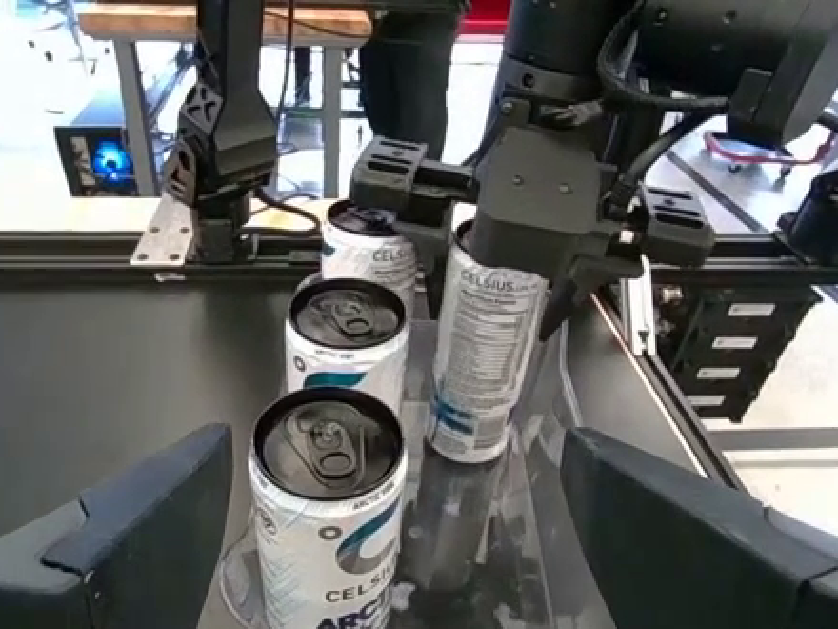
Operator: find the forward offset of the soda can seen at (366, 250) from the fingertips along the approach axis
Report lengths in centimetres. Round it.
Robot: ~23 cm
